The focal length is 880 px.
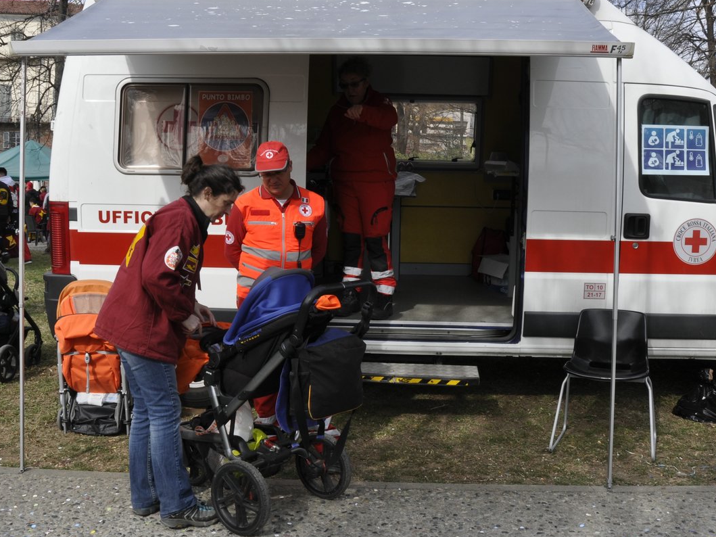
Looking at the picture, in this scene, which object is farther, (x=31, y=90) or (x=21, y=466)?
(x=31, y=90)

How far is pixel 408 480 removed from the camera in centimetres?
504

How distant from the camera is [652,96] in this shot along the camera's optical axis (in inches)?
238

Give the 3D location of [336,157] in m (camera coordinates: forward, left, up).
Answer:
(6.63, 0.16, 0.84)

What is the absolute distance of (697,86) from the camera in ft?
19.9

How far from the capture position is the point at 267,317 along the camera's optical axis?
4.28 meters

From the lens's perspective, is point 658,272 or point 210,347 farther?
point 658,272

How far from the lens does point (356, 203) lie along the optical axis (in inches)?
258

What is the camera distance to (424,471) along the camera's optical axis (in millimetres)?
5194

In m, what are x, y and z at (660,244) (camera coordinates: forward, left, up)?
(6.03, -2.11, 0.17)

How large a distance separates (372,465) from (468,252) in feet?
12.7

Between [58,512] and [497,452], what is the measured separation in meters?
2.62

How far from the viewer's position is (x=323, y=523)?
4355 mm

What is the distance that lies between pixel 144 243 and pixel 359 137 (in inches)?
108

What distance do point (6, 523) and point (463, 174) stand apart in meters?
5.52

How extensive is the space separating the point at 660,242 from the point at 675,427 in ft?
4.26

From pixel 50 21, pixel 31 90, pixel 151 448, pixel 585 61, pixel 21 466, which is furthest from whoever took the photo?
pixel 31 90

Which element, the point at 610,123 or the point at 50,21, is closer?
the point at 610,123

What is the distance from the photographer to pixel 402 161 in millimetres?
8539

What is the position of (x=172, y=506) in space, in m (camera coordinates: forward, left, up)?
(4.25, 0.89, -1.14)

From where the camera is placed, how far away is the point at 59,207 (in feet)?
20.3

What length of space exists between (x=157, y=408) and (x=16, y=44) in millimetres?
2077

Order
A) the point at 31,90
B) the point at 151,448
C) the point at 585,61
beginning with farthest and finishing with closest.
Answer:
the point at 31,90 → the point at 585,61 → the point at 151,448
